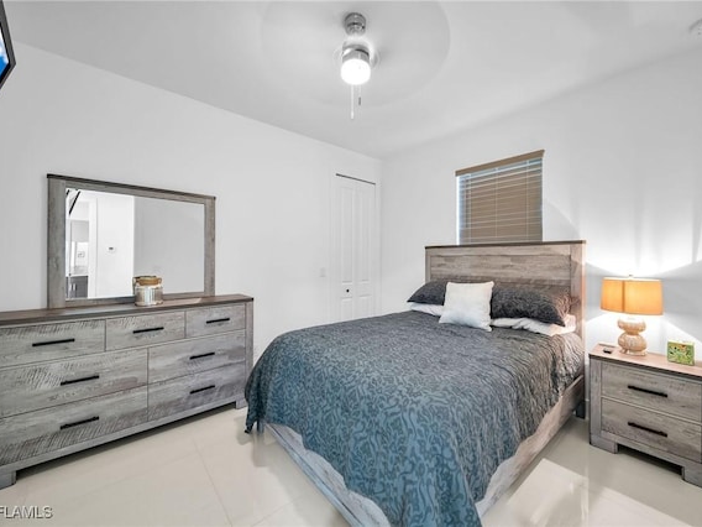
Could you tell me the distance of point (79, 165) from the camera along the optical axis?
232cm

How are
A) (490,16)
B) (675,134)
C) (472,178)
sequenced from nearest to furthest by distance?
(490,16) < (675,134) < (472,178)

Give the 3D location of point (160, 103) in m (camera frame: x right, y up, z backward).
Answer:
(-1.58, 1.33, -2.63)

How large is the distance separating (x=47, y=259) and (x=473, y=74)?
3.28 m

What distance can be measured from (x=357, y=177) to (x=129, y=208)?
2.48m

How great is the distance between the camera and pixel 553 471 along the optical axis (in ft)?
5.88

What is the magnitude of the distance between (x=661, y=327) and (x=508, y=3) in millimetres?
2316

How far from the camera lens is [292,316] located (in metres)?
3.43

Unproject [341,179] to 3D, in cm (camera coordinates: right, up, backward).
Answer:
(-11, 104, -386)

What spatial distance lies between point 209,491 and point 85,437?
952mm

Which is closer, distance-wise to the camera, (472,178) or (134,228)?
(134,228)

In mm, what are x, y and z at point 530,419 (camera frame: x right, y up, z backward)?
(948, -821, -1592)

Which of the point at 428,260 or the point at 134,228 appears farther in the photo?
the point at 428,260

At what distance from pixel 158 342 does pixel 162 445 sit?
0.69 metres

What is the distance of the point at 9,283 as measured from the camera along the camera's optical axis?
2082 mm

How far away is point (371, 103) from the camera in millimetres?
2694

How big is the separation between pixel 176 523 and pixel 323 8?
2716 mm

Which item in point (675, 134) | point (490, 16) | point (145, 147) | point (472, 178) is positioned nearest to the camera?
point (490, 16)

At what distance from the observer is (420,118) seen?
118 inches

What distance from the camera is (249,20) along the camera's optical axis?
182 cm

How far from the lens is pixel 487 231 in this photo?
314cm

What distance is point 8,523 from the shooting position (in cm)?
154

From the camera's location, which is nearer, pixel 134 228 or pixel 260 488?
pixel 260 488
